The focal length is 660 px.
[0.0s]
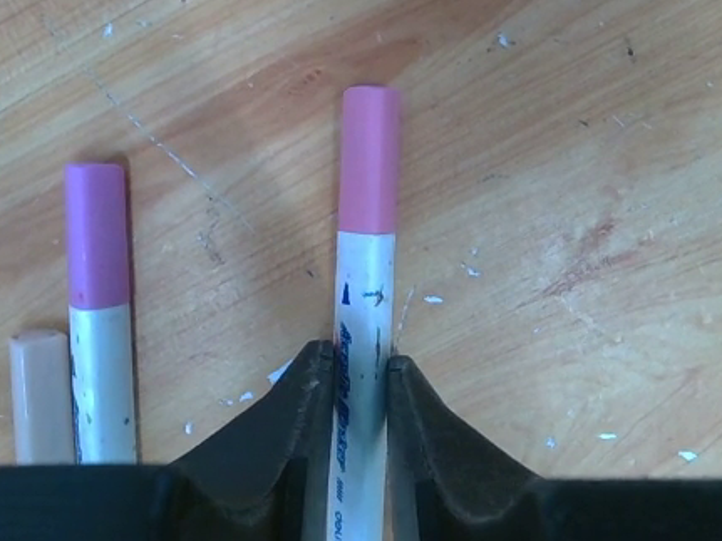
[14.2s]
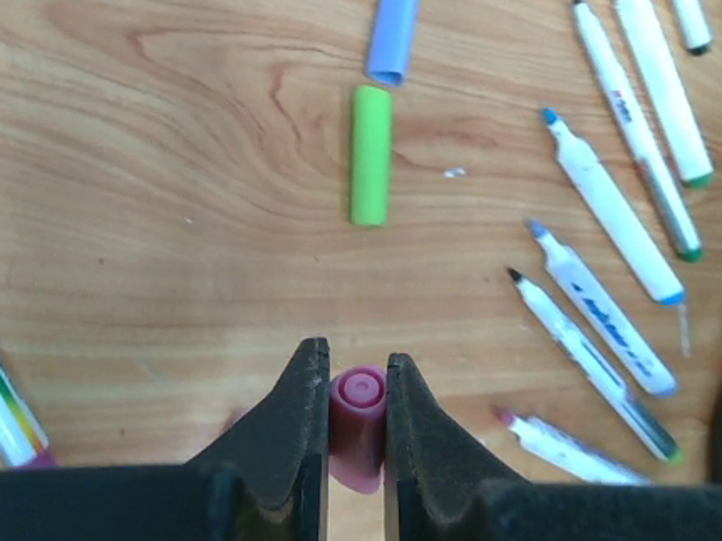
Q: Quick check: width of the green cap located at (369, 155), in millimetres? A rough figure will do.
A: Around 13 millimeters, I'd say.
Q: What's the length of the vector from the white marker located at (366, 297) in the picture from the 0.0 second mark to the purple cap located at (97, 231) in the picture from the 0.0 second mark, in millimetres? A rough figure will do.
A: It comes to 57 millimeters.
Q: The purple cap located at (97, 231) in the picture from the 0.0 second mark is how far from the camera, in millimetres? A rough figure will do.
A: Maybe 136 millimeters.
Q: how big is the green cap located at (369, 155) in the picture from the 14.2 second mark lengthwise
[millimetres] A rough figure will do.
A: It comes to about 42 millimeters.
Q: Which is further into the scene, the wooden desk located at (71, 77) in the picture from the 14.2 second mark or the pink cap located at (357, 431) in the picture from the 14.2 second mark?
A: My answer is the wooden desk.
